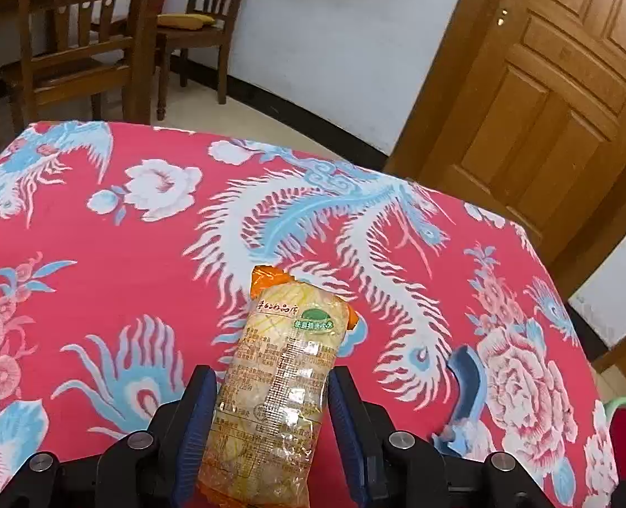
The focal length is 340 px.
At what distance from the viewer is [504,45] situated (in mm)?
1063

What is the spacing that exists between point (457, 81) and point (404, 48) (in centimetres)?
25.0

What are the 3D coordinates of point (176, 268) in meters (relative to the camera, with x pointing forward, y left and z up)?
(0.182, 0.076, -0.007)

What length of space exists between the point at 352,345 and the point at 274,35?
1.674 meters

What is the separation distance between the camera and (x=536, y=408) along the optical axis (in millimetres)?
191

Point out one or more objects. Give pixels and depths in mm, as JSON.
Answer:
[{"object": "desk", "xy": [60, 262], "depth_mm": 158}, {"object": "snack packet", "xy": [283, 390], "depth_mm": 114}]

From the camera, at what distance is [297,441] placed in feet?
0.342

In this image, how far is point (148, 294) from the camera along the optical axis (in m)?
0.165

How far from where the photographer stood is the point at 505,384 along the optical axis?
0.198 meters

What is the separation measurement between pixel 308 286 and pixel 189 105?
1731 millimetres

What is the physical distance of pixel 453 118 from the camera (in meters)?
1.359

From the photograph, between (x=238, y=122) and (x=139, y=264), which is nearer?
(x=139, y=264)

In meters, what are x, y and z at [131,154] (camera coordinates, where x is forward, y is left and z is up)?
(0.244, 0.145, 0.084)

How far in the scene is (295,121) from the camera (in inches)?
63.15

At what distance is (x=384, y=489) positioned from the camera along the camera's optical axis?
0.064 m

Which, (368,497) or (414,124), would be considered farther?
(414,124)

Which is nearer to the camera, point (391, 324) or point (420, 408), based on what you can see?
point (420, 408)

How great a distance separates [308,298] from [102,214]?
0.151m
